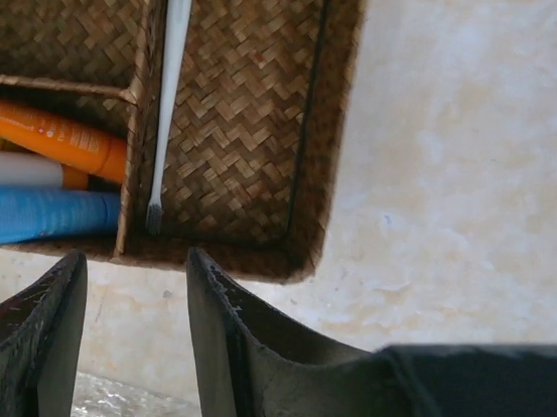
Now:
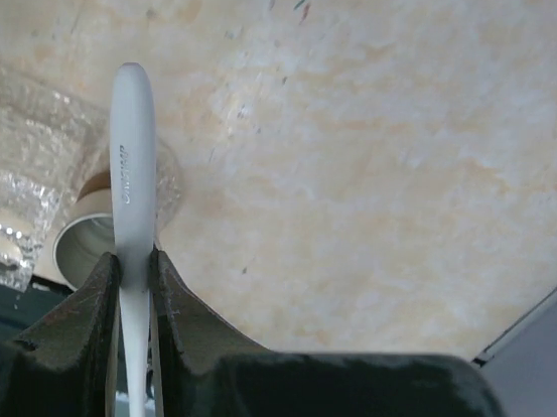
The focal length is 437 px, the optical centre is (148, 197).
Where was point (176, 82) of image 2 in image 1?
hidden
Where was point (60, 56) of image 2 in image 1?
[89, 343]
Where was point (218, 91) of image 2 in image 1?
hidden
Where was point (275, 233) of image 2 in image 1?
out of view
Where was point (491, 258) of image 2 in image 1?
out of view
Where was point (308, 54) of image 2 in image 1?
[327, 307]
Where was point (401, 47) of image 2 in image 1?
[418, 286]
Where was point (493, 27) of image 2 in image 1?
[504, 255]
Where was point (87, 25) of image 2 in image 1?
[110, 313]
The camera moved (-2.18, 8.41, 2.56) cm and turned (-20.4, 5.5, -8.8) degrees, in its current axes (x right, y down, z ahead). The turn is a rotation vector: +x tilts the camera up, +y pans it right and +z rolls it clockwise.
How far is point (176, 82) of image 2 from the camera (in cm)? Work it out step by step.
Same point in image 1: hidden, so can't triangulate
Depth by eye: about 33.3 cm
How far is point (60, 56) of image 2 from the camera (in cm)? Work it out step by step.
Same point in image 1: (89, 343)
Lens distortion: small
With the camera's turn undone = (89, 343) rotated by (20.4, -5.5, 8.8) degrees = (40, 170)
Shift in y = 170 - 56 = 114 px
Pixels from centre = 170 - 197 = -27 px
Depth = (focal length * move down - pixels from centre * move ahead) / shift = (437 * 8.41 - (-27) * 2.56) / 114 = (3675.17 - (-69.12)) / 114 = 3744.29 / 114 = 32.8 cm
